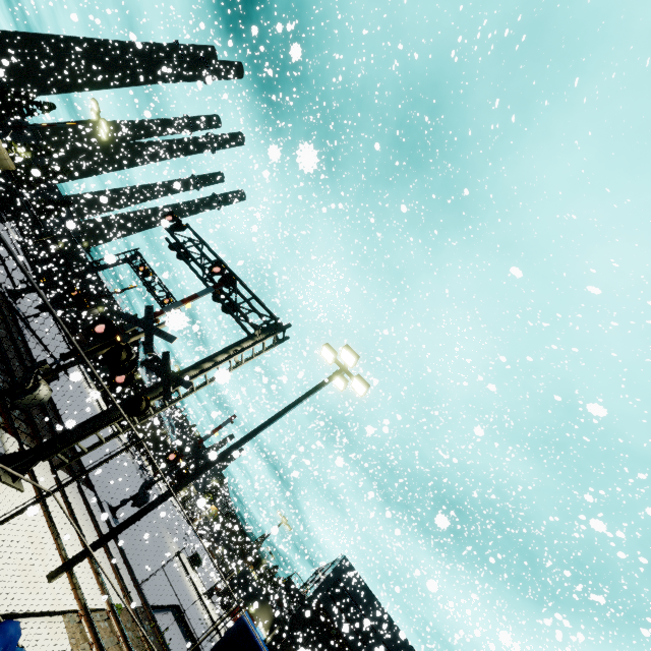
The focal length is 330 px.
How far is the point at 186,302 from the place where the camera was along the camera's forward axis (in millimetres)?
11273

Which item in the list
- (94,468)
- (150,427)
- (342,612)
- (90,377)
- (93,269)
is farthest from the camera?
(150,427)

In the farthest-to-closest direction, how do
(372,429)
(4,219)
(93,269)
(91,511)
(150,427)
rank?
(150,427), (93,269), (91,511), (372,429), (4,219)

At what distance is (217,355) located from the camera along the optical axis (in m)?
11.5

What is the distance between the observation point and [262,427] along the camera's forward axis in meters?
10.6

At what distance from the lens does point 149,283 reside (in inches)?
1048

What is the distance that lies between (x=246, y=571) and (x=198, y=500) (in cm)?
5464

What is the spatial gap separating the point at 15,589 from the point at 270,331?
8.90m

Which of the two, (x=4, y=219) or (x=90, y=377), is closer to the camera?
(x=4, y=219)

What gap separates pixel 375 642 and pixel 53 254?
7552 centimetres

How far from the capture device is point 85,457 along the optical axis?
750 inches

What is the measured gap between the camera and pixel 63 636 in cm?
722

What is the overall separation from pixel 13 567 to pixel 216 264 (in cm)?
1027

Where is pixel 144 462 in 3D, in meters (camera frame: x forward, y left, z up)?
(55.47, 30.77, -23.31)

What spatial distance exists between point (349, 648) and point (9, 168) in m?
56.4

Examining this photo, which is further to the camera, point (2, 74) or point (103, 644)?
point (103, 644)

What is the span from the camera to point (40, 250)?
57.1 m

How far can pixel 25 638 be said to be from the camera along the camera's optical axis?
6082 mm

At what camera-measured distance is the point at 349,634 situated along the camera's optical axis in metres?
38.7

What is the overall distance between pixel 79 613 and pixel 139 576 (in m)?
8.34

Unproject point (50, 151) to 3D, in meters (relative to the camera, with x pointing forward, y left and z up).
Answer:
(79.62, 67.31, 42.67)

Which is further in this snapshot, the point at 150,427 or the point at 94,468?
the point at 150,427

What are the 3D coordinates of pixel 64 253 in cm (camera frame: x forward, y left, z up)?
(5762, 4619, 1270)
